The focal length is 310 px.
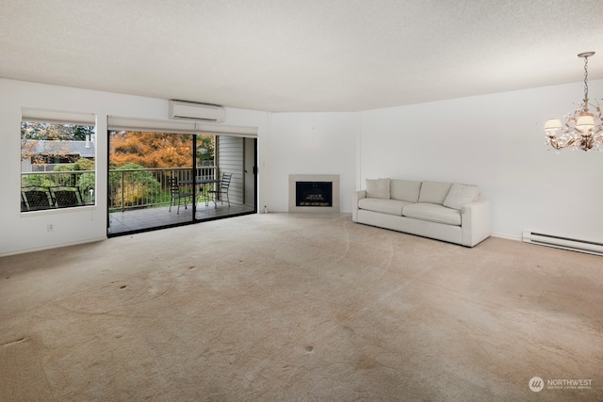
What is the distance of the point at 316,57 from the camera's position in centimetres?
347

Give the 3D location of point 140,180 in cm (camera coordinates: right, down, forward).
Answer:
(-396, -51, 767)

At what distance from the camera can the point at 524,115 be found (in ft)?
16.6

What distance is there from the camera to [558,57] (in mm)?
3408

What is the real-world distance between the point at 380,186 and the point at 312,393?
17.1 feet

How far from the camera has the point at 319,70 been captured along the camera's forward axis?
3.95m

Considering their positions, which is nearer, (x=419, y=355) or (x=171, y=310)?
(x=419, y=355)

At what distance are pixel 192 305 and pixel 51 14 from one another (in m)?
2.66

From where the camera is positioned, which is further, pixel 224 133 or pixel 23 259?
pixel 224 133

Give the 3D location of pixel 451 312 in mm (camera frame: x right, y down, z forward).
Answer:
(1349, 998, 2793)

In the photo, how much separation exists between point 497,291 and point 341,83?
11.0ft

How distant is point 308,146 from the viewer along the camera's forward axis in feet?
25.4

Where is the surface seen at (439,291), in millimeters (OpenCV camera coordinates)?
(1435, 940, 3234)

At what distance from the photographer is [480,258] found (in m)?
4.33

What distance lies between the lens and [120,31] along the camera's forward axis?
9.05 feet

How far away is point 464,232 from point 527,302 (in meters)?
1.98

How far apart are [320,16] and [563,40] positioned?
2347 millimetres

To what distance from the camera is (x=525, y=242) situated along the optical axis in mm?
5137

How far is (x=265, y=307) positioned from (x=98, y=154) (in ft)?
13.6

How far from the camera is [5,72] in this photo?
394 centimetres

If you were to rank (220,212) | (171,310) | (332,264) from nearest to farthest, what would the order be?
(171,310)
(332,264)
(220,212)

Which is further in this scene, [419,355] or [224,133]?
[224,133]

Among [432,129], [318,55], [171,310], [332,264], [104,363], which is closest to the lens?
[104,363]
